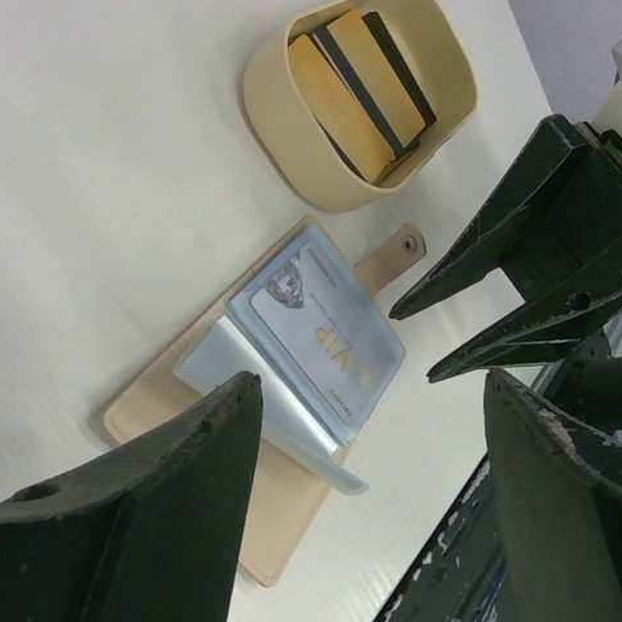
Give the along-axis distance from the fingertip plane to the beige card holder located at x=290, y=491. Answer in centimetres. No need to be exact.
Roughly 2 cm ahead of the tips.
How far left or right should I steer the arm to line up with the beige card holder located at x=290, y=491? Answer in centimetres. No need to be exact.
It comes to 4 cm left.
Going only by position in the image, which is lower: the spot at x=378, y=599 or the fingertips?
The spot at x=378, y=599 is lower in the image.
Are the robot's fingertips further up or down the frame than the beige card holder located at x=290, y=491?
The robot's fingertips are further up in the frame.
